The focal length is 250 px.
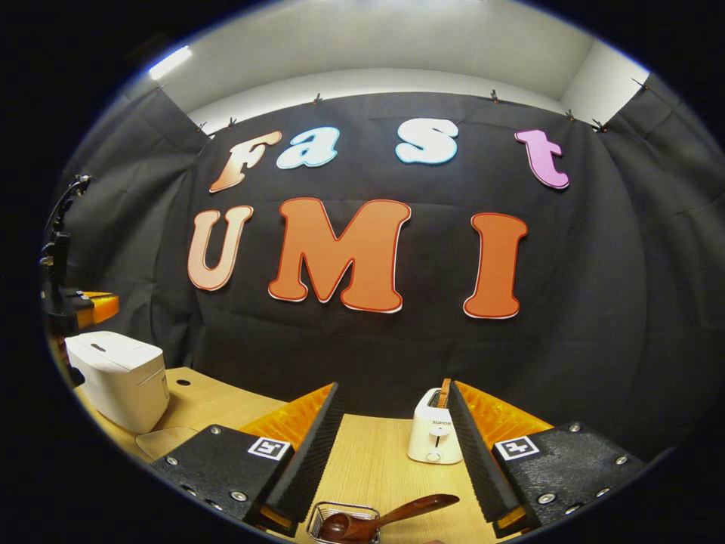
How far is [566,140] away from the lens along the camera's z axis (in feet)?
1.712

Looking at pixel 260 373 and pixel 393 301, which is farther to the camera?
pixel 260 373

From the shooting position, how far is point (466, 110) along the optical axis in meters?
0.603

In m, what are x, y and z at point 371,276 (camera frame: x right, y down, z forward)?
(0.023, 0.011, 0.588)

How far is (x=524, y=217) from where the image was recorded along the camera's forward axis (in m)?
0.534

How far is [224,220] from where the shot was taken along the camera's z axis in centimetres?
71.6

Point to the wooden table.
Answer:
(370,461)

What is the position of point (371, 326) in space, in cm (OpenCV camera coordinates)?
(2.1, 15.2, 58.5)

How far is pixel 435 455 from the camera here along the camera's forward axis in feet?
1.082

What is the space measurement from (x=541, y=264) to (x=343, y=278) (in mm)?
527

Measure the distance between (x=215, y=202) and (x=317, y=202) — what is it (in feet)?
1.451

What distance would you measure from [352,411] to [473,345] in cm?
40.7

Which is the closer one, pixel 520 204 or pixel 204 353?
pixel 520 204

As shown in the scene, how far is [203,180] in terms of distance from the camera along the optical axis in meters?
0.796

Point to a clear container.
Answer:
(162, 442)

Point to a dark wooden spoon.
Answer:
(399, 512)

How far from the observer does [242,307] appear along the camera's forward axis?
664 mm

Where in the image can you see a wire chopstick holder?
(322, 516)

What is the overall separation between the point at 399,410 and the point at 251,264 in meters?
0.639

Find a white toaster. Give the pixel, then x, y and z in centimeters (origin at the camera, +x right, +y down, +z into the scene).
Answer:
(432, 432), at (11.8, 34.2, 34.4)

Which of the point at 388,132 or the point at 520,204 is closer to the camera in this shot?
the point at 520,204

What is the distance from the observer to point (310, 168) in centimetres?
67.6

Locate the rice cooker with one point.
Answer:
(124, 378)
